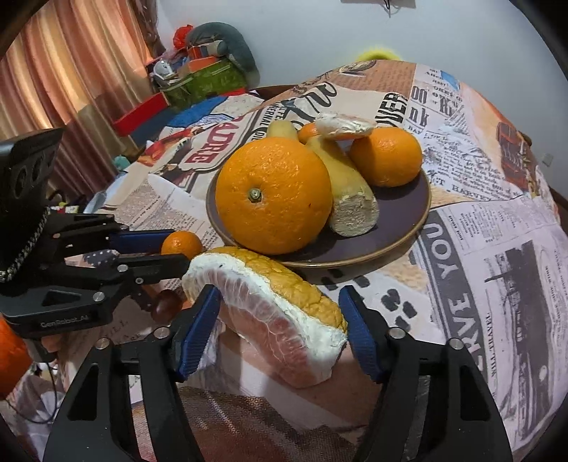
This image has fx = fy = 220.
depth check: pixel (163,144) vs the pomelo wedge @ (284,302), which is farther Pixel (163,144)
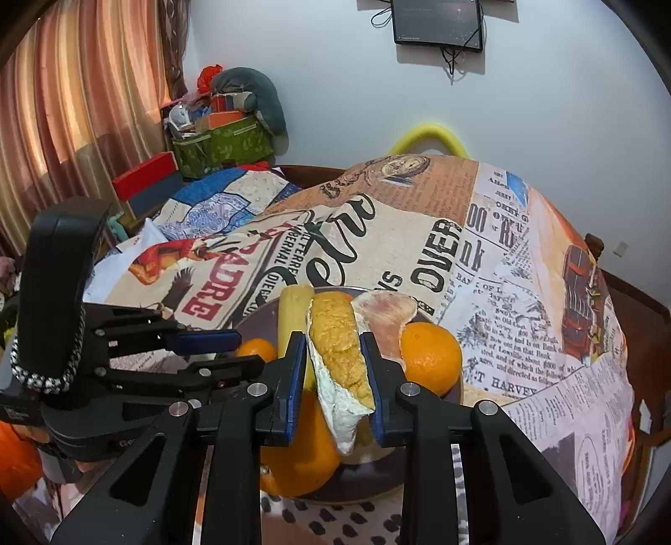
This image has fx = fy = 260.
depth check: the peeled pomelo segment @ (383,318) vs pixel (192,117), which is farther Pixel (192,117)
